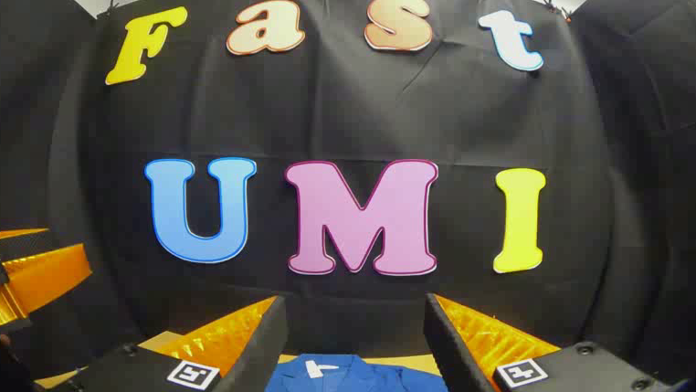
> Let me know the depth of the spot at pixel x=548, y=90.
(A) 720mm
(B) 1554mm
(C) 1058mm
(A)
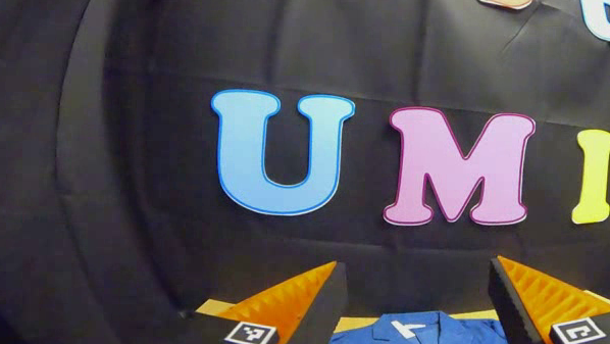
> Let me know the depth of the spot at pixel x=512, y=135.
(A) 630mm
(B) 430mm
(A)
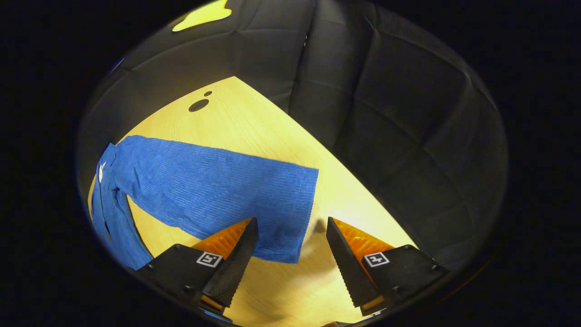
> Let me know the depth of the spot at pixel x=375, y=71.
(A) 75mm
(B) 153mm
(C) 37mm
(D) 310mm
(D)
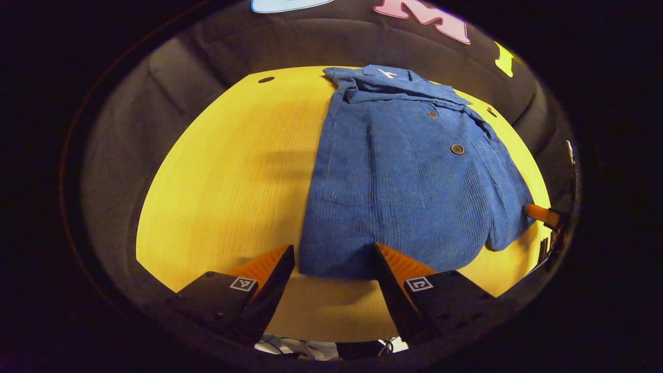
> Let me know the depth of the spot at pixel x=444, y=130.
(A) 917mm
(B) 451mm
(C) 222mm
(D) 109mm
(C)
